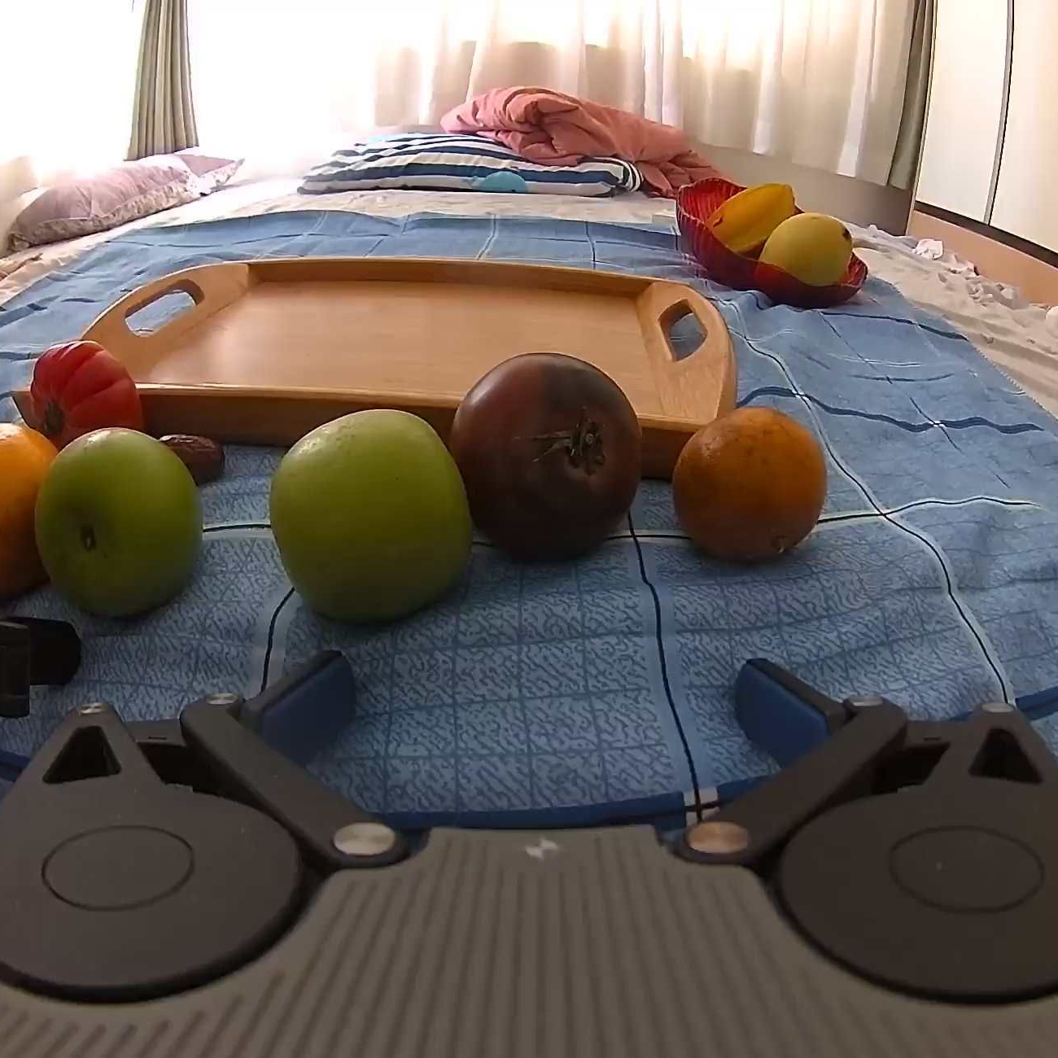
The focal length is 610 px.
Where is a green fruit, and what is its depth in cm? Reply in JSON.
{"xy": [372, 531], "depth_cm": 14.6}
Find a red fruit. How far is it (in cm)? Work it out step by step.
Pixel: (544, 442)
Edges: (518, 356), (582, 554)
Apparent size = √((582 - 518)² + (554 - 356)²) = 208 px
Actual size ≈ 6.4 cm
Depth = focal length × actual size / apparent size = 610 × 6.4 / 208 = 18.8 cm
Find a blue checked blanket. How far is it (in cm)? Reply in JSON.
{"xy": [978, 560], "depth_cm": 18.4}
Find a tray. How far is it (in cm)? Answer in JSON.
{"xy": [281, 347], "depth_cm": 31.4}
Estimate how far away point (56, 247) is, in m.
0.890
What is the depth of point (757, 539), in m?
0.180
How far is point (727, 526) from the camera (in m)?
0.181
